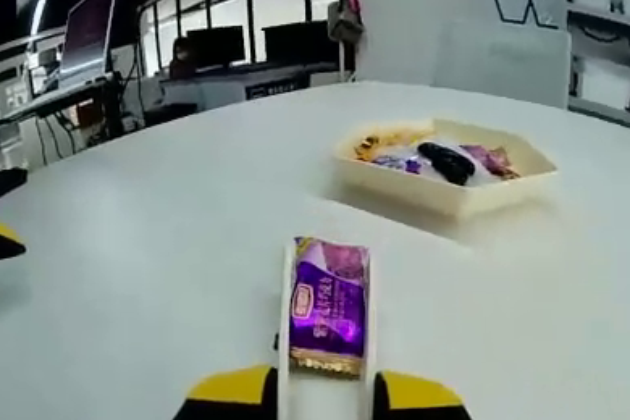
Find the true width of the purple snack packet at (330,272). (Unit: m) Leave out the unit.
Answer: 0.03
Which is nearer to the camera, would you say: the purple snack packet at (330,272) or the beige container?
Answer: purple snack packet
